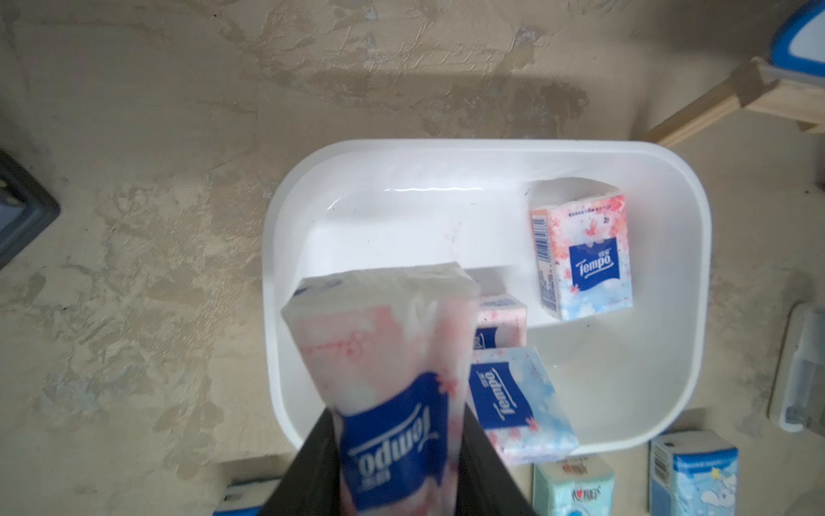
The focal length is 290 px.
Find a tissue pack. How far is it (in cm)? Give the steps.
Position in the image: (580, 230)
Edge pixels: (577, 200), (590, 315)
Apparent size = √((590 - 577)² + (315 - 200)²) = 116 px
Physical size ≈ 7.2 cm
Depth = focal length · physical size / apparent size = 290 · 7.2 / 116 = 18.0 cm
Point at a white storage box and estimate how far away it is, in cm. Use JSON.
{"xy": [379, 203], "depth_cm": 19.6}
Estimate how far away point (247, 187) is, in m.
0.191
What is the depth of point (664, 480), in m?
0.236
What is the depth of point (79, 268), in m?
0.184
